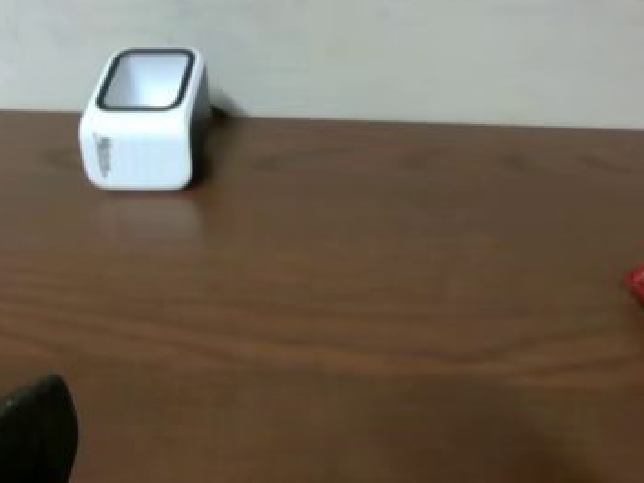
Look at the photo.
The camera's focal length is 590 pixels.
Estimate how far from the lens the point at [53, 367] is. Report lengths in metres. 0.345 metres
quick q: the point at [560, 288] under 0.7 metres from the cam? Yes
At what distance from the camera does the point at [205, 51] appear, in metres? 0.588 metres
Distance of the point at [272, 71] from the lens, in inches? 23.2 inches
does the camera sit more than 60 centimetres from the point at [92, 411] No
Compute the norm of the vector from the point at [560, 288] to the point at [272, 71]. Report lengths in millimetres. 358 millimetres
